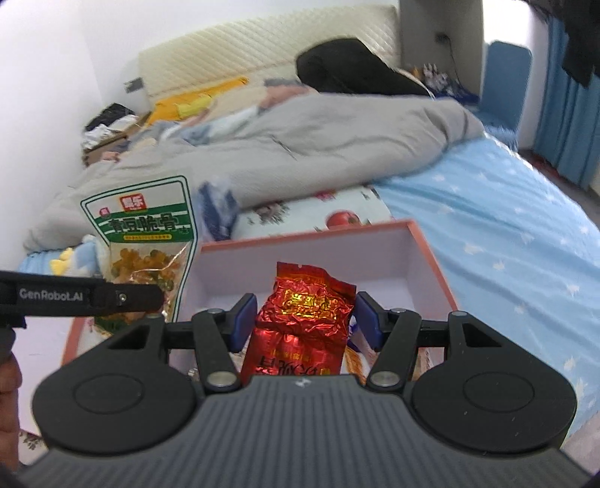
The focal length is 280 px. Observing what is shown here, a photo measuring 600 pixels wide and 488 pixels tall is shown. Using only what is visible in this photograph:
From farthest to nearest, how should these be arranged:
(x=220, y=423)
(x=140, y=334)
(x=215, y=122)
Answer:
(x=215, y=122) → (x=140, y=334) → (x=220, y=423)

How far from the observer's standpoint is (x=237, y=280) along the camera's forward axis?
426 mm

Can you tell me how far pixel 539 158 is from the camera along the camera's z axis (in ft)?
5.510

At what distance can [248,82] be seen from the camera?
1.634 meters

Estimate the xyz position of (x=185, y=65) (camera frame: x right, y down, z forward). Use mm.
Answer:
(-807, -1127, 1517)

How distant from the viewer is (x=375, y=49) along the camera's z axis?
5.170 feet

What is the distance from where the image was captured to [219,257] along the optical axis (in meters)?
0.394

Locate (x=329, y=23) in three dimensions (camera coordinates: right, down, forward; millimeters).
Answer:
(167, -1373, 1454)

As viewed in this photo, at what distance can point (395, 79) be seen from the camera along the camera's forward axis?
3.092 ft

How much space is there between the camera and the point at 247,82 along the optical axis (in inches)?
63.92

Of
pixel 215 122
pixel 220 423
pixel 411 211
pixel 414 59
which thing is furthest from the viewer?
pixel 414 59

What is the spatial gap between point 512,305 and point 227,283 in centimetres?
46.1

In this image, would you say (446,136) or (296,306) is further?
(446,136)

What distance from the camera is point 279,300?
0.142 metres

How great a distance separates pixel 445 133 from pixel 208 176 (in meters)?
0.653

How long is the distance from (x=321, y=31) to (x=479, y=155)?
4.601ft

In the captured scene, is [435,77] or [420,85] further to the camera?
[435,77]

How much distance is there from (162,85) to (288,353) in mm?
2064

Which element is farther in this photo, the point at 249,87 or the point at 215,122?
the point at 249,87

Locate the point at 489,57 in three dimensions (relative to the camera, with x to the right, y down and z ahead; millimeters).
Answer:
(1145, -1077, 1183)

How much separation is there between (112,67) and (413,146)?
221.1 cm

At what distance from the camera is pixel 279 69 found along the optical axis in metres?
1.617

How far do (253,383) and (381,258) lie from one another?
1.213ft
